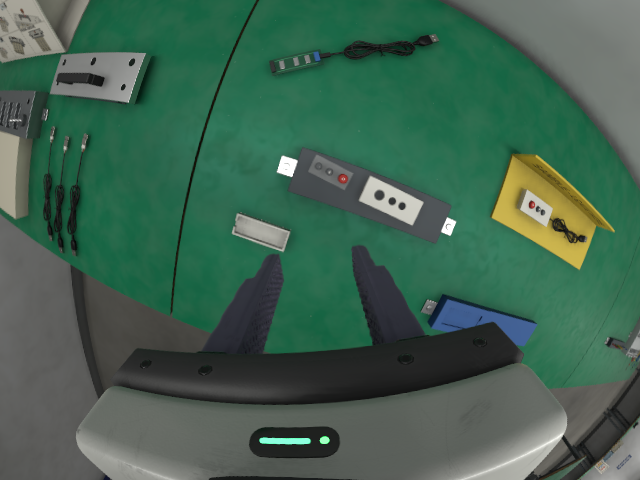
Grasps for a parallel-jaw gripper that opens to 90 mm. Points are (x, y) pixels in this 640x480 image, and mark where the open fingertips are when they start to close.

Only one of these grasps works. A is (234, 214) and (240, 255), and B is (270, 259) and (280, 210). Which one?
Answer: B

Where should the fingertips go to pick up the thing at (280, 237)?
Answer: [[256, 248], [267, 213]]

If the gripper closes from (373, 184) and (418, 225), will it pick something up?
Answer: No

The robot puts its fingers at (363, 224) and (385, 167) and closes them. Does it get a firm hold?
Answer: Yes

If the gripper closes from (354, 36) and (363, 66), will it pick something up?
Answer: Yes

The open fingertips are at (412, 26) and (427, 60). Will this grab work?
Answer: No

